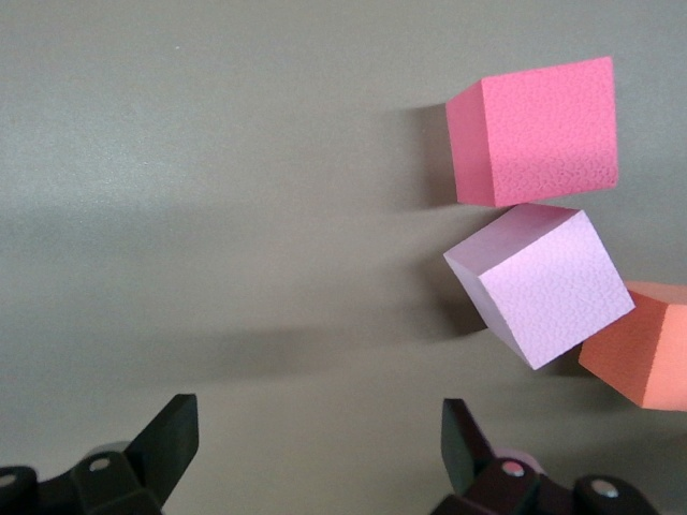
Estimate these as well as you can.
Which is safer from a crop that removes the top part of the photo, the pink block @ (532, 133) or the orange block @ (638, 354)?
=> The orange block.
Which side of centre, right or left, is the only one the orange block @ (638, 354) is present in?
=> Right.
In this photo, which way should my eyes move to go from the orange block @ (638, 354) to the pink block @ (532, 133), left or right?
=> Left.
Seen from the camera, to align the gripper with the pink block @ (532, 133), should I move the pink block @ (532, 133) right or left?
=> Left.
